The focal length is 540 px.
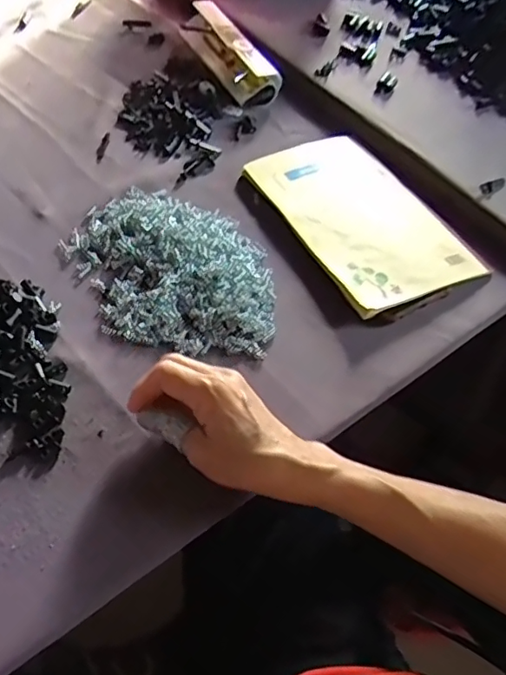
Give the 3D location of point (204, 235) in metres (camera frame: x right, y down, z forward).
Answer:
(-0.049, -0.084, 0.500)

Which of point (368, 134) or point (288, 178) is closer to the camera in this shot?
point (288, 178)

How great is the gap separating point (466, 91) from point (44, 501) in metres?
0.63

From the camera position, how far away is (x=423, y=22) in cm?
76.1

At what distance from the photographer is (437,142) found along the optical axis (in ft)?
2.24

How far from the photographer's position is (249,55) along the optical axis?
665mm

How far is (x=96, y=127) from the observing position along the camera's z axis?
0.61m

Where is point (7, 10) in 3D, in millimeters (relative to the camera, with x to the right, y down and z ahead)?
(-319, -404, 721)

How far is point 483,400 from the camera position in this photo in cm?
79.0

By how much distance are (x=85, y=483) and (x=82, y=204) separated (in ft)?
0.96

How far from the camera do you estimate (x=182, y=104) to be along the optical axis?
62.6 cm

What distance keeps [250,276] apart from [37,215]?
0.699 feet

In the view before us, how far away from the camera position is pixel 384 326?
0.50 metres

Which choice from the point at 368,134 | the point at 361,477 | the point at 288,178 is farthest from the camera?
the point at 368,134

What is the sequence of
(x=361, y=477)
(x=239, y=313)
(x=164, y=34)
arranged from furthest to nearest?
1. (x=164, y=34)
2. (x=239, y=313)
3. (x=361, y=477)

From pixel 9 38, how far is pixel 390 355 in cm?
59.5

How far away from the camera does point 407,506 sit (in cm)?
34.2

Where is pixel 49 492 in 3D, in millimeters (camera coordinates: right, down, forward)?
(-144, 110, 351)

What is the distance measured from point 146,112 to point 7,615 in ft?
1.73

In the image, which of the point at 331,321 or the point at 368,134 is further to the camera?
the point at 368,134

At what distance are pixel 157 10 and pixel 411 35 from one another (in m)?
0.31

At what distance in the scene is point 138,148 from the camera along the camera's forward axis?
59.3cm

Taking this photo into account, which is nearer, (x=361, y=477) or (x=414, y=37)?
(x=361, y=477)
